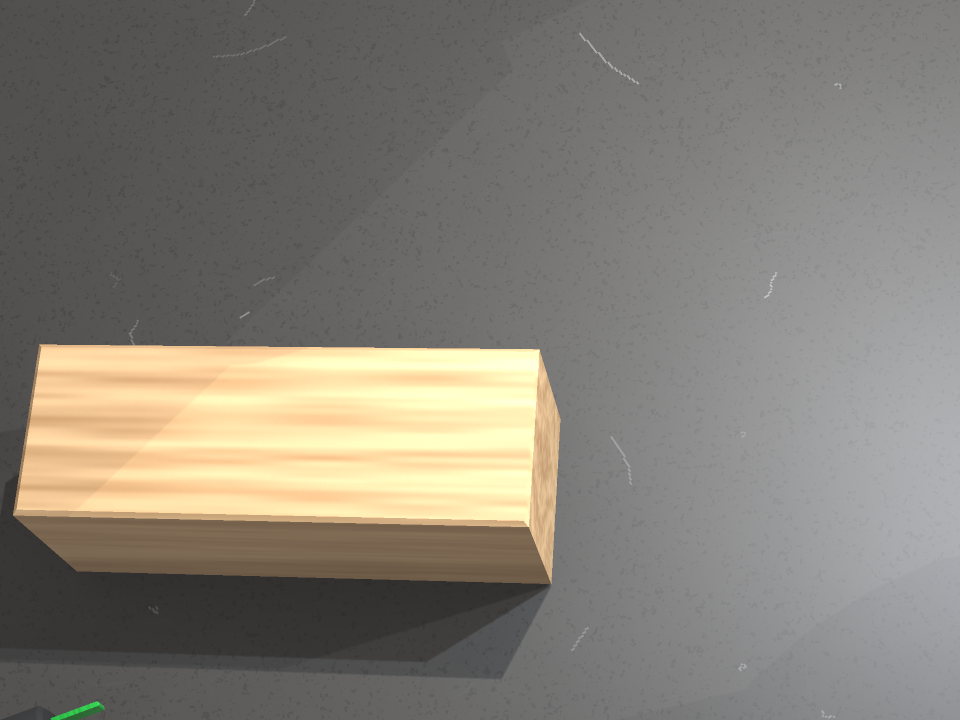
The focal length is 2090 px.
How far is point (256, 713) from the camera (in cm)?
65.4
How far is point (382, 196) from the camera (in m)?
0.71
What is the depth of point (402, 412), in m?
0.62
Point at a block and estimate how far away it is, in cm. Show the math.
Position in the image: (293, 461)
Edges: (23, 452), (557, 467)
Apparent size = sqrt((557 - 23)^2 + (467 - 452)^2) = 534 px
Physical size: about 16.4 cm
Distance from the camera = focal length * physical size / apparent size = 2090 * 16.4 / 534 = 64.2 cm
